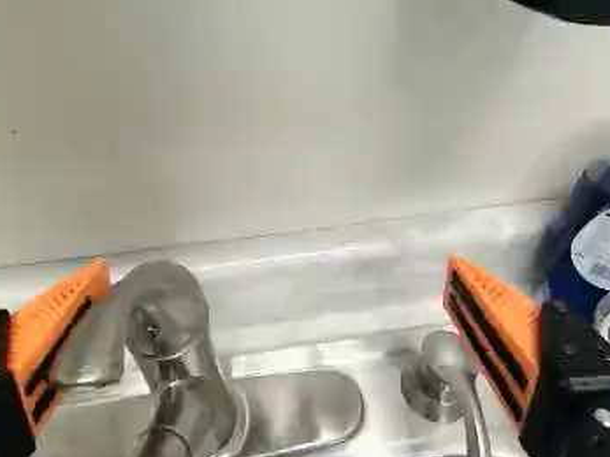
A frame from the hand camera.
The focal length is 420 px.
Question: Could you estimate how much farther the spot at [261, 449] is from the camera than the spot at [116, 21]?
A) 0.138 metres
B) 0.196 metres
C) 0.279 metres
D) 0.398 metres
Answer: A

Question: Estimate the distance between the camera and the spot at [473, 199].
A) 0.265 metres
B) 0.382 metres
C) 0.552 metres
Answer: B

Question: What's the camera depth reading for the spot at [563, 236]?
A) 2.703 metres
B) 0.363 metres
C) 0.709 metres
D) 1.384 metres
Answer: B

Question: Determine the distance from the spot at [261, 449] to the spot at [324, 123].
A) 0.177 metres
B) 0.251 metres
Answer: B

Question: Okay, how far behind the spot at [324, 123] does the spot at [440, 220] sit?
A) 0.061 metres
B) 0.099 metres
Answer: B

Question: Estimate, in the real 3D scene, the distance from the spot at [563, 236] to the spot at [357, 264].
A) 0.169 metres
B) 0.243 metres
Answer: A

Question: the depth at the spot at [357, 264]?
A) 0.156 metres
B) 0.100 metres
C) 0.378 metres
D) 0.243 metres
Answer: C

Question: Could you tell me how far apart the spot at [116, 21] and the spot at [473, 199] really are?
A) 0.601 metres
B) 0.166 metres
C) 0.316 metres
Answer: C

